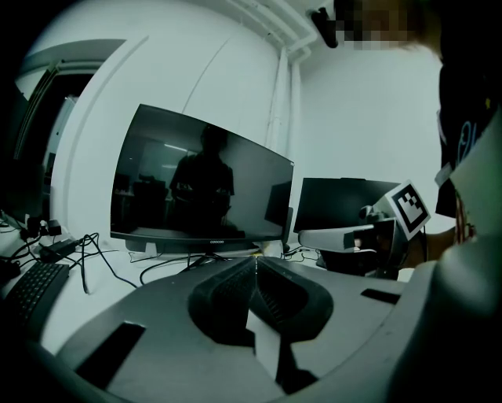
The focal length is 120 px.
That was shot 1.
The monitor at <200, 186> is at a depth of 0.31 meters.
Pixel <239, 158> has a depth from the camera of 0.37 meters.
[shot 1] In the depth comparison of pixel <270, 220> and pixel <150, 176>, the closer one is pixel <150, 176>.
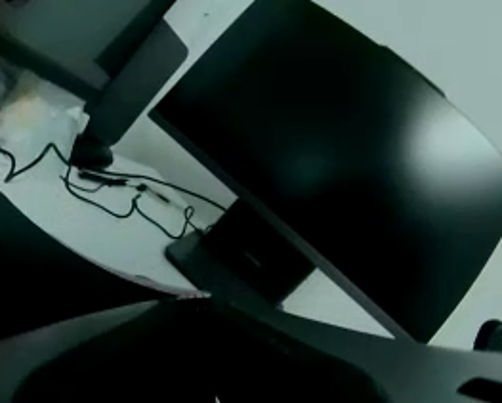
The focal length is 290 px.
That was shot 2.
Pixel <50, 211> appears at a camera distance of 0.24 meters.
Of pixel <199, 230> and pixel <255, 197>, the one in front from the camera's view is pixel <255, 197>.
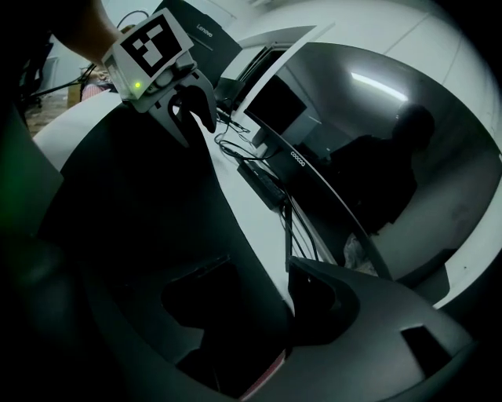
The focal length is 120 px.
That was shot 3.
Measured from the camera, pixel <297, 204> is 0.32 meters away.
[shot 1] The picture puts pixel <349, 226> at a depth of 0.45 meters.
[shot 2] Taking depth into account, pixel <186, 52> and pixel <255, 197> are 0.28 meters apart.
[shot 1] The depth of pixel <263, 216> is 0.45 meters.
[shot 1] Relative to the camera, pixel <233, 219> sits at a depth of 0.38 meters.
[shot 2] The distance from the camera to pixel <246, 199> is 0.40 meters.
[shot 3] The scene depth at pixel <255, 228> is 0.19 meters.
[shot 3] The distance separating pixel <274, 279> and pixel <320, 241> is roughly 0.19 meters.
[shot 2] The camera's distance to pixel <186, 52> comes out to 0.45 meters.
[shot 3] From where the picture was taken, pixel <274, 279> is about 0.14 meters away.
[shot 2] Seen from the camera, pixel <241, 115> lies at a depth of 0.40 meters.
